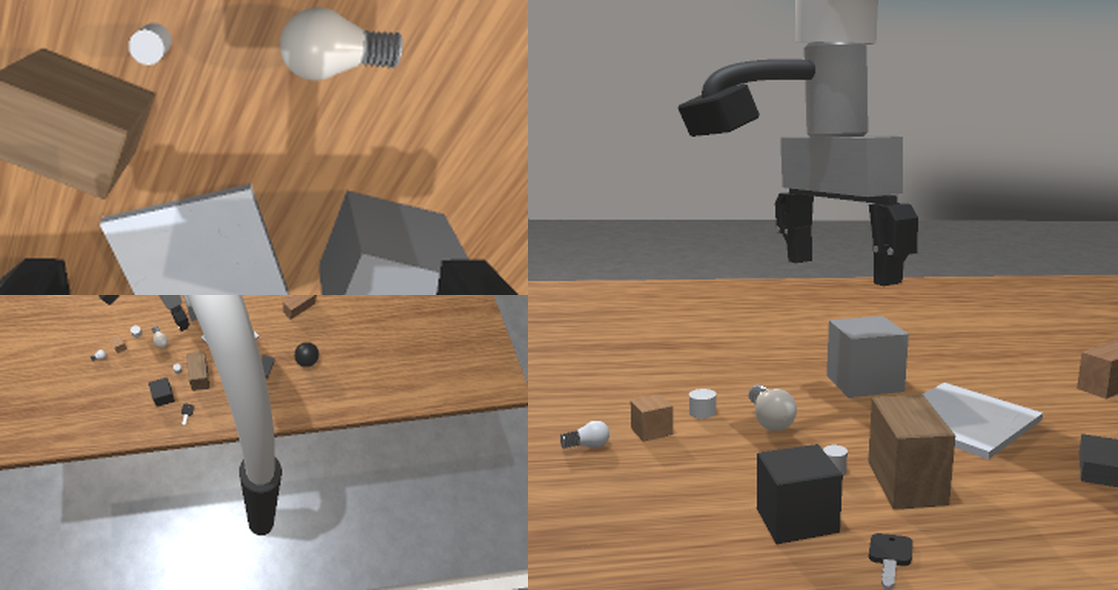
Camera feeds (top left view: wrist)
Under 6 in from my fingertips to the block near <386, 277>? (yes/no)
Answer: Yes.
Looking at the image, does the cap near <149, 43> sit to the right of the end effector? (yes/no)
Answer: No.
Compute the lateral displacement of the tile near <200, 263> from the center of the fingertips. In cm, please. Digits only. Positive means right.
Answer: -2.7
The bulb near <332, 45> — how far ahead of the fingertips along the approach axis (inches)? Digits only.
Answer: 3.8
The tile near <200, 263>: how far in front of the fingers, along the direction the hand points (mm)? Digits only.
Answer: 132
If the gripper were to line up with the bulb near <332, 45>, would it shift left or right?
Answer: right
